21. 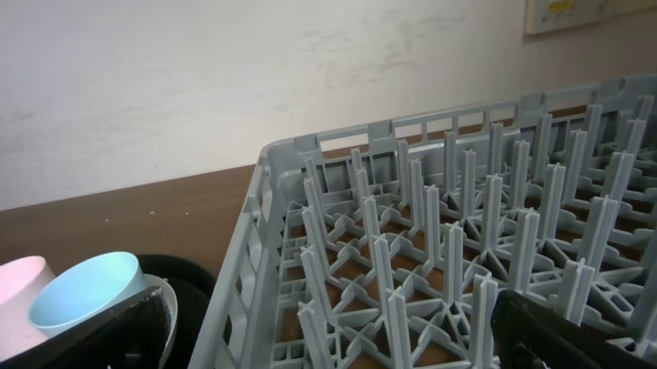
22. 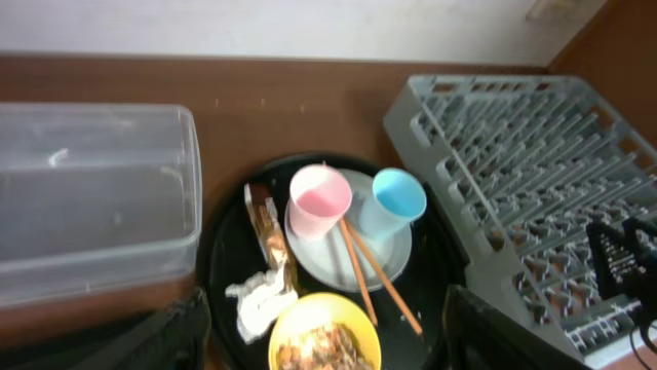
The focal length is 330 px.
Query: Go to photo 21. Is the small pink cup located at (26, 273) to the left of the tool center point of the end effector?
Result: yes
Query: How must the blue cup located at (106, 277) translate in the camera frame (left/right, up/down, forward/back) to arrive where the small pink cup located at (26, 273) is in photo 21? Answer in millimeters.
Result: left 82 mm, up 1 mm, forward 14 mm
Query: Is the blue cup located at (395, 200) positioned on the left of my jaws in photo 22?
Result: no
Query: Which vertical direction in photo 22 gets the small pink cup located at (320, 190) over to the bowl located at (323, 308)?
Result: down
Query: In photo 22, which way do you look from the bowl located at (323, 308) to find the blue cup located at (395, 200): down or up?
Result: up
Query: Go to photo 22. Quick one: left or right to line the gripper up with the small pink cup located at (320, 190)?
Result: left
